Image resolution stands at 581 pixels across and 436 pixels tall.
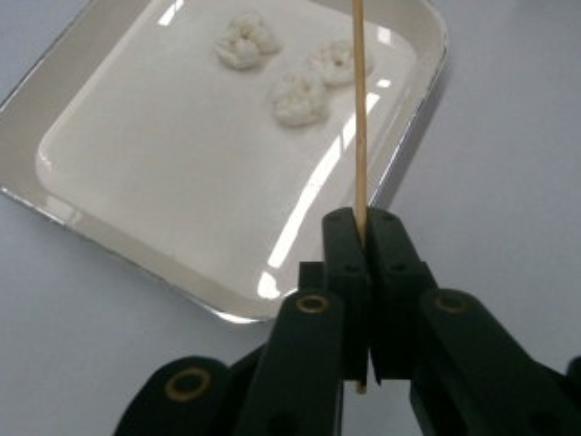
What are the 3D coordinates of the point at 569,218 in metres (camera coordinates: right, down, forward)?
(0.106, 0.000, 0.143)

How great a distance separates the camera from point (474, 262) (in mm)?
142

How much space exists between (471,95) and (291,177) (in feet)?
0.280

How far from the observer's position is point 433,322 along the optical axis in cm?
6.3

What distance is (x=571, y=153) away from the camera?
5.94 inches

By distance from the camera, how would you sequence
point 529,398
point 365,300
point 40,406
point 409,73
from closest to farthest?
point 529,398 → point 365,300 → point 40,406 → point 409,73

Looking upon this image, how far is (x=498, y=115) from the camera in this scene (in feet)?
0.523

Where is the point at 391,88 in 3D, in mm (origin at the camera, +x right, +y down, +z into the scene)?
(43, -56, 167)

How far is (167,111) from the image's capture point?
0.577 feet

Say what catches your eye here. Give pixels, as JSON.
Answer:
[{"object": "thin wooden skewer", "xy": [358, 109]}]

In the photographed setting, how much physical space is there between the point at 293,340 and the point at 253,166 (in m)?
0.109

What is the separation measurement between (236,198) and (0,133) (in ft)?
0.318

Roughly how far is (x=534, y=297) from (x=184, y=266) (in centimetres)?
13.0

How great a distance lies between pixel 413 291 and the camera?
0.074 m

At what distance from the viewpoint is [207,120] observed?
0.172m

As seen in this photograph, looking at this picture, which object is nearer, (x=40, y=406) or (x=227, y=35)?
(x=40, y=406)

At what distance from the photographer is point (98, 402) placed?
0.469 ft

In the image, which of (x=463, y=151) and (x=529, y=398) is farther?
(x=463, y=151)
